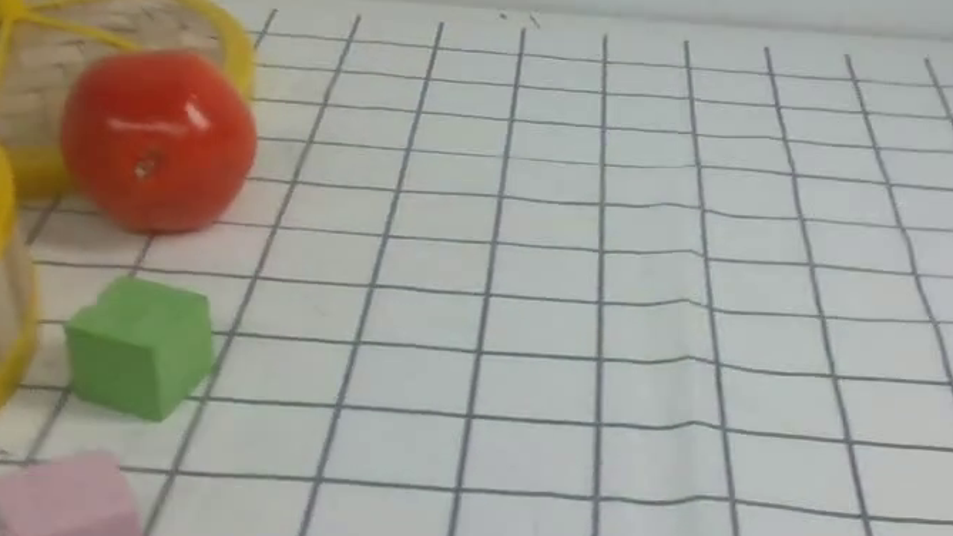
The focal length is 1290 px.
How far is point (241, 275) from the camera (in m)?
0.54
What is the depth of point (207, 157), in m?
0.52
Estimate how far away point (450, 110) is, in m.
0.67
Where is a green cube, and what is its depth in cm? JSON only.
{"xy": [141, 337], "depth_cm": 44.4}
